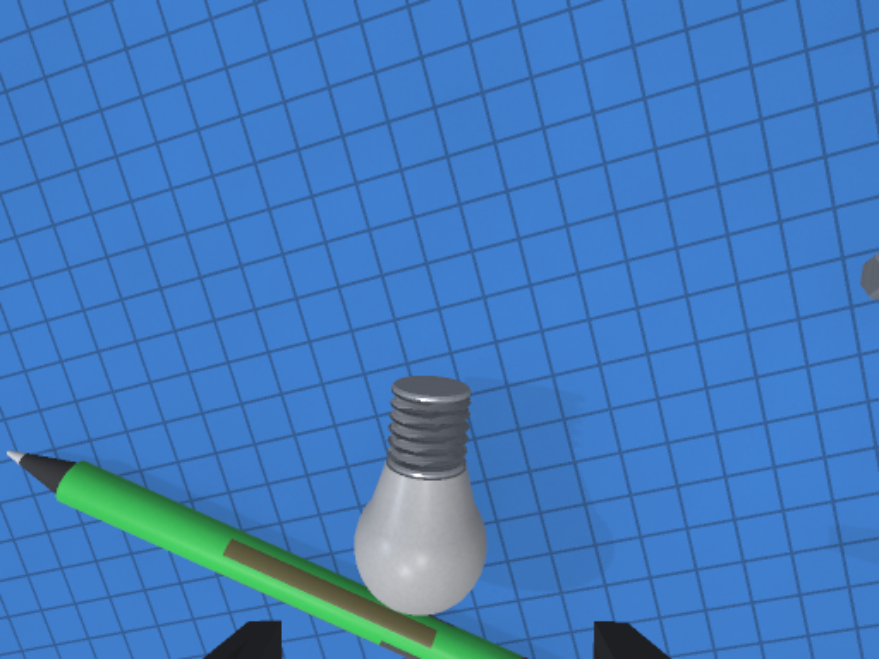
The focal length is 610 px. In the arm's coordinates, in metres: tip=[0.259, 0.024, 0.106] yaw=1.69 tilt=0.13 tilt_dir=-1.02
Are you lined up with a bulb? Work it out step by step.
Bulb: pixel (423, 503)
Going straight down, the gripper lands at: (473, 439)
Error right in the image ~ -0.009 m
Error up in the image ~ -0.004 m
Image right, in the arm's axes = (cos(yaw), sin(yaw)) = (cos(1.69), sin(1.69)) = (-0.119, 0.993)
Image up, in the arm's axes = (-sin(yaw), cos(yaw)) = (-0.993, -0.119)
Move = error right * image right + error up * image up = -0.009 * (-0.119, 0.993) + (-0.004) * (-0.993, -0.119) = (0.005, -0.008) m
Goal = tip + move = (0.259, 0.024) + (0.005, -0.008) = (0.264, 0.016) m
Distance to move = sqrt(0.005**2 + (-0.008)**2) = 0.009 m
Lined up (within 0.02 m)? 0.009 < 0.02, so yes
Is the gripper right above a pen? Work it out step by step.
Pen: pixel (253, 562)
Going straight down, the gripper lands at: (473, 439)
Error right in the image ~ -0.051 m
Error up in the image ~ -0.029 m
Image right, in the arm's axes = (cos(yaw), sin(yaw)) = (cos(1.69), sin(1.69)) = (-0.119, 0.993)
Image up, in the arm's axes = (-sin(yaw), cos(yaw)) = (-0.993, -0.119)
Move = error right * image right + error up * image up = -0.051 * (-0.119, 0.993) + (-0.029) * (-0.993, -0.119) = (0.035, -0.047) m
Goal = tip + move = (0.259, 0.024) + (0.035, -0.047) = (0.294, -0.023) m
Distance to move = sqrt(0.035**2 + (-0.047)**2) = 0.059 m
Lined up (within 0.02 m)? 0.059 >= 0.02, so no
